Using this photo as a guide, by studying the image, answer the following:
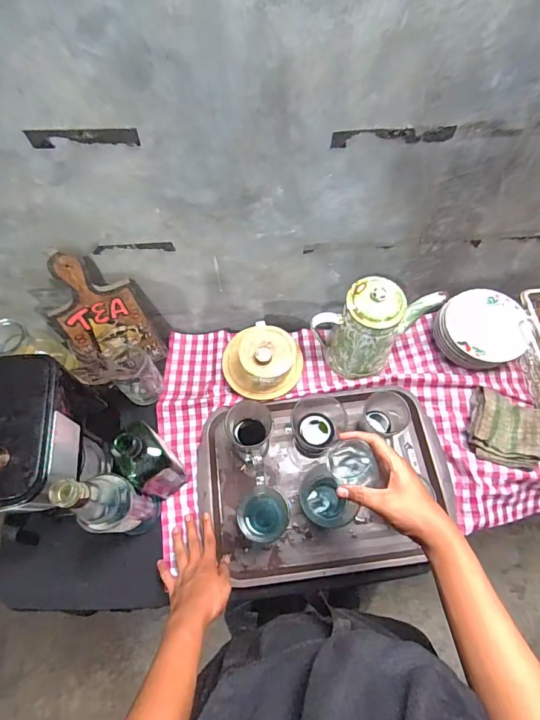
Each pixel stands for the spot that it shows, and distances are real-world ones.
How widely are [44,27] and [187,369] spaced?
1.855ft

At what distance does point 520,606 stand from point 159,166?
1.587 m

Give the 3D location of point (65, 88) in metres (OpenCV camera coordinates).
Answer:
(-0.208, -0.276, 0.399)

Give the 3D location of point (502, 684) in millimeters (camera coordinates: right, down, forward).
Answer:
(210, 294, 355)

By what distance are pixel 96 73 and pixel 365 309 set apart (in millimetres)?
451

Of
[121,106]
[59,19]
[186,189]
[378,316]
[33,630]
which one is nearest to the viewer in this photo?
[59,19]

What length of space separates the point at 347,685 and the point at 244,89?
545 millimetres

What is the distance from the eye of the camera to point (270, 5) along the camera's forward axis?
0.344m

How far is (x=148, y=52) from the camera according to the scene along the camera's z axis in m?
0.373

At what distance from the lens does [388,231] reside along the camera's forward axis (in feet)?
2.033

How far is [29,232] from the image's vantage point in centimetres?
56.9

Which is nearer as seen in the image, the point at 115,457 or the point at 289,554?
the point at 115,457

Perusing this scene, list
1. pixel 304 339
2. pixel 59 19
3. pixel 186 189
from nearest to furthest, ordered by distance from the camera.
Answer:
pixel 59 19, pixel 186 189, pixel 304 339

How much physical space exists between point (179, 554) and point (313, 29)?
712mm

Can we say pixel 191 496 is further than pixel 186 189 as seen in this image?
Yes

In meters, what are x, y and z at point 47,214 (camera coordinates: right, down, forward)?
(-0.308, -0.202, 0.543)

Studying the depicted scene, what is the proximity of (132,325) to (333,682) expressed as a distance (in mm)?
616

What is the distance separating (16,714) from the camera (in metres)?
1.134

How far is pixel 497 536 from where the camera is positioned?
1.306 m

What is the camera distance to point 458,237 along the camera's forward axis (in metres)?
0.647

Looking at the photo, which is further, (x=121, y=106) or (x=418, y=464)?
(x=418, y=464)

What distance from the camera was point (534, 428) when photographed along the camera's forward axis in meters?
0.680

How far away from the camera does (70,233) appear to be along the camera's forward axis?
1.905 ft
